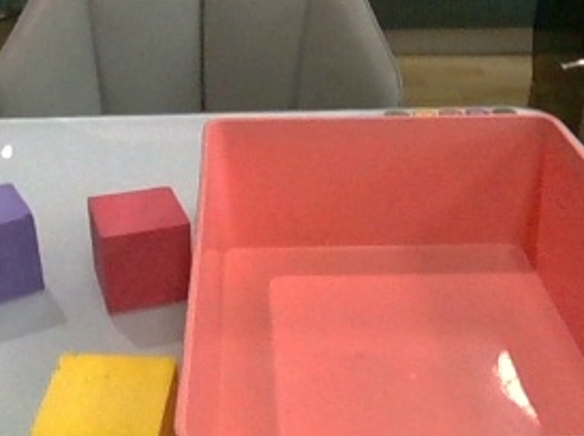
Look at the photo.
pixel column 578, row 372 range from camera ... 519 mm
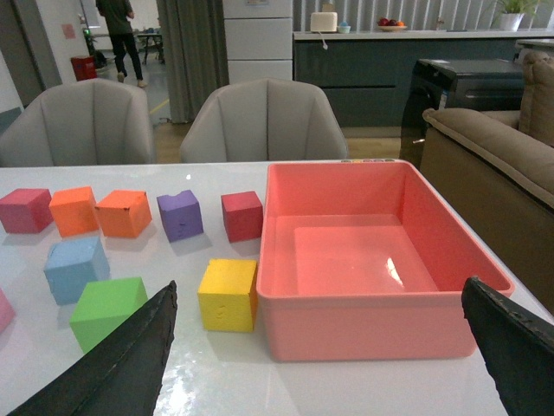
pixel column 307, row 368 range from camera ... 369 mm
